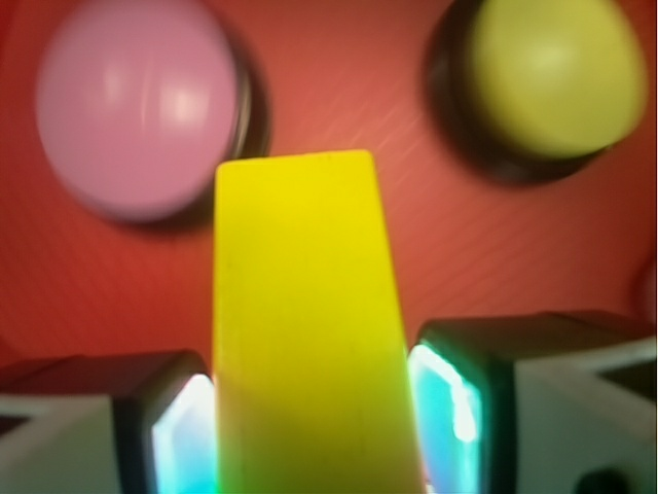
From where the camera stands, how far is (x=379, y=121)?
13.7cm

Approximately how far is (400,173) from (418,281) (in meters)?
0.046

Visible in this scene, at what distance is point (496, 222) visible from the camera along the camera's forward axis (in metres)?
0.143

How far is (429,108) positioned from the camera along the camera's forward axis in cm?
13.6

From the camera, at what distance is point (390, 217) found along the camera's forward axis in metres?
0.141

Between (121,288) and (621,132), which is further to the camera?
(121,288)

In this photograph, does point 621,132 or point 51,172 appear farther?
point 51,172

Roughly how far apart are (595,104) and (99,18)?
0.163 metres

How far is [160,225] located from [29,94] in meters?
0.082

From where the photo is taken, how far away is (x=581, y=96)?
4.05 inches

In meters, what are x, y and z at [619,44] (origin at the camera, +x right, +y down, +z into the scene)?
(0.104, -0.070, 0.098)

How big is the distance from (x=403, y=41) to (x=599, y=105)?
0.249 ft

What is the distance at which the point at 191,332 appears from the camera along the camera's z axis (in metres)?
0.143

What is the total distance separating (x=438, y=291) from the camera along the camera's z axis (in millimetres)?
145

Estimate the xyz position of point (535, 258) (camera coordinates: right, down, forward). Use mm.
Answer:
(98, 3, 145)

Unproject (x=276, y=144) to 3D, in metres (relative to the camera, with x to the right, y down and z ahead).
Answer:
(-0.015, -0.043, 0.136)

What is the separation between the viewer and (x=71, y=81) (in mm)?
100

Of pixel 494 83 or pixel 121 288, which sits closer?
pixel 494 83

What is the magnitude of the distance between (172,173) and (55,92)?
0.151 ft

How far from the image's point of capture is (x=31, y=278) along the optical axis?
140 millimetres

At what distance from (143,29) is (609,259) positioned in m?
0.208
